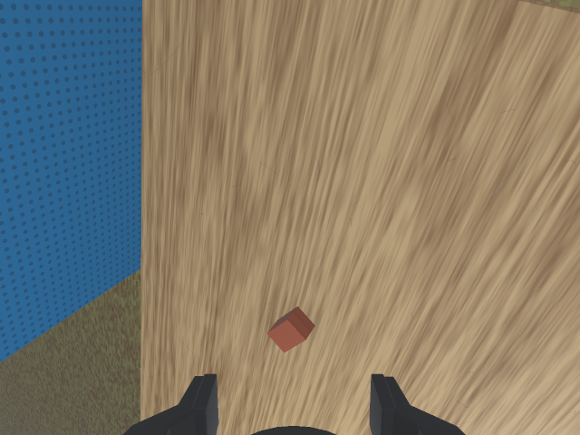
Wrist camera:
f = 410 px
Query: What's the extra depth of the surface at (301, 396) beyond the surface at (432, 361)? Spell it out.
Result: Nine centimetres
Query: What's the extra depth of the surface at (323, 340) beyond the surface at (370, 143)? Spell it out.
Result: Nine centimetres
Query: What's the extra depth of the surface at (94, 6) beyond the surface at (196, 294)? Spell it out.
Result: Twenty-two centimetres
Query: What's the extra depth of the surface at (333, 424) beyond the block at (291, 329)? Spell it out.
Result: Six centimetres
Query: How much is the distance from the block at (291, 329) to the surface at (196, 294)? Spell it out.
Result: Twelve centimetres
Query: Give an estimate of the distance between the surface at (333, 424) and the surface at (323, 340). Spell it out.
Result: Ten centimetres
